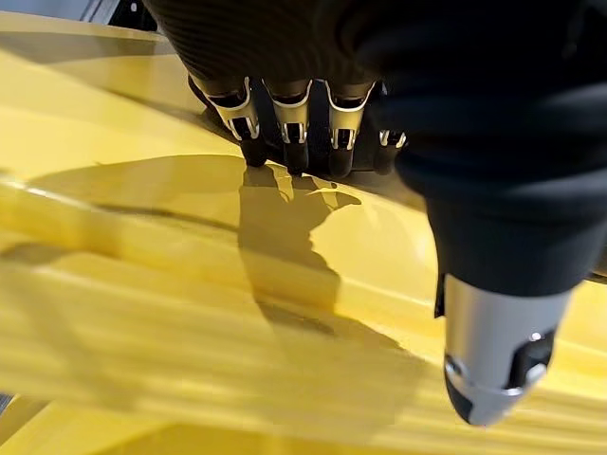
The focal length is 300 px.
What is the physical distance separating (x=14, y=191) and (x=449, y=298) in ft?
0.433

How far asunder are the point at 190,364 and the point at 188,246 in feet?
0.135

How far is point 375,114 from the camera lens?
0.064 meters

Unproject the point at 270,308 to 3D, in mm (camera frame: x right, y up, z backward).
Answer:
(-13, -22, -102)

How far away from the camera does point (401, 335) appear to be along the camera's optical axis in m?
0.111

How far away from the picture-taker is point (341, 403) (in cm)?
11.8

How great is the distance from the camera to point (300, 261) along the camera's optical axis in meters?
0.114

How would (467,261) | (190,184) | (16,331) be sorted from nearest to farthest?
1. (467,261)
2. (16,331)
3. (190,184)

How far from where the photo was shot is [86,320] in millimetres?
94

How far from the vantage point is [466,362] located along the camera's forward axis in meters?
0.076

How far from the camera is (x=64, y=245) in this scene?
0.317 ft

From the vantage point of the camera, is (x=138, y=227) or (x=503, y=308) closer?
(x=503, y=308)

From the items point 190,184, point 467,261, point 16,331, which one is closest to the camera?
point 467,261

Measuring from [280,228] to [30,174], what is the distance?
0.284 feet

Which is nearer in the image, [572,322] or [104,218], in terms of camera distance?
[104,218]

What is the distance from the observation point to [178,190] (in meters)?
0.123

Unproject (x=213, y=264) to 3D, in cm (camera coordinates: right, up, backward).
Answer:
(-3.4, -0.7, -10.5)

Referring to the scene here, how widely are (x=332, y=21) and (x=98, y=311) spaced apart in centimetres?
10.2

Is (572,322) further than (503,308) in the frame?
Yes

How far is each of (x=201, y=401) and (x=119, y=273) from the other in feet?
0.187

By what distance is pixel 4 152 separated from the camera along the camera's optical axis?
102mm

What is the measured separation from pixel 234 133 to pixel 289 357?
0.110m

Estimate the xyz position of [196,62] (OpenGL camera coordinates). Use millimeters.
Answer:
(-33, 54, -88)
